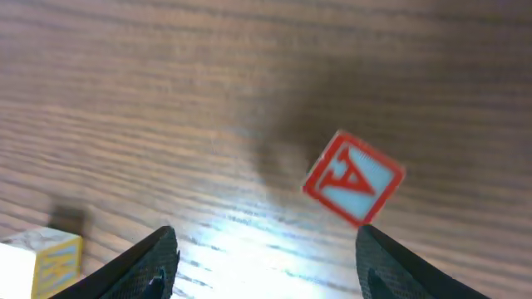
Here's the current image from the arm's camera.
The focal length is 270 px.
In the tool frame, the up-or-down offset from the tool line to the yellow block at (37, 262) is 1.8 in down.
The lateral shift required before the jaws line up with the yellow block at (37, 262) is 4.8 in to the left.
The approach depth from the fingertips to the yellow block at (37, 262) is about 1.3 in.
